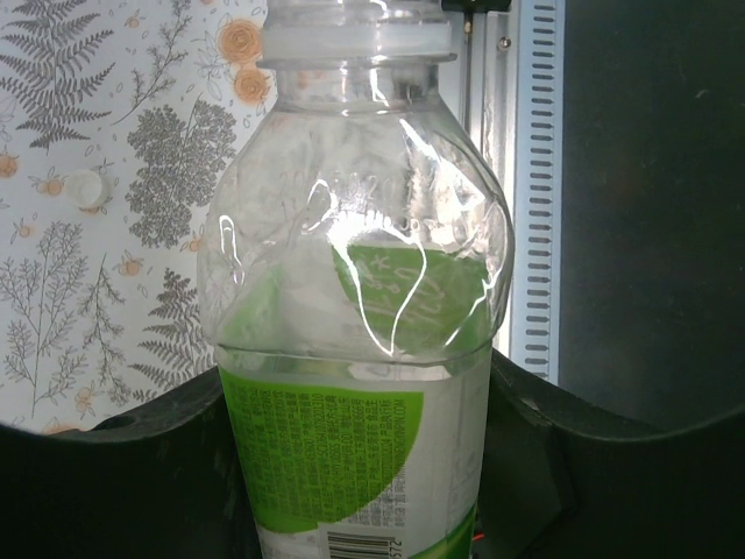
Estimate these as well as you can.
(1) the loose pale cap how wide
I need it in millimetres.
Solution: 37 millimetres
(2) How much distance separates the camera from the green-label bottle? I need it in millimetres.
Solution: 68 millimetres
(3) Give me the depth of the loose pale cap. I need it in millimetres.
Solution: 373 millimetres
